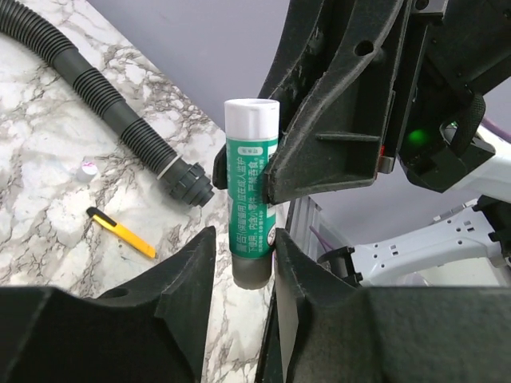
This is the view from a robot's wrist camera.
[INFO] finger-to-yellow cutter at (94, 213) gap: 316 mm
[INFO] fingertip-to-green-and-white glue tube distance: 62 mm
